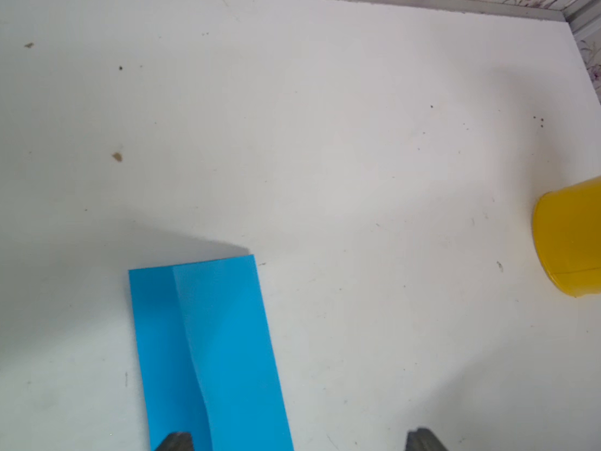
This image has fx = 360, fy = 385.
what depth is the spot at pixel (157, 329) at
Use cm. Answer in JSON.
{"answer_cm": 16.4}
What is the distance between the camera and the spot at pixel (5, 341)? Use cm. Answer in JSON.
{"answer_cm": 14.0}
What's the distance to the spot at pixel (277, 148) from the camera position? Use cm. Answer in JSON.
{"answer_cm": 22.1}
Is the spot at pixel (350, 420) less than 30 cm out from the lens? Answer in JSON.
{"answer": true}
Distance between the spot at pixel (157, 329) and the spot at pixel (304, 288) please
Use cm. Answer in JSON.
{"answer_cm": 7.9}
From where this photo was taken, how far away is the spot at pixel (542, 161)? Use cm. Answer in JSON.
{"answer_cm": 35.7}
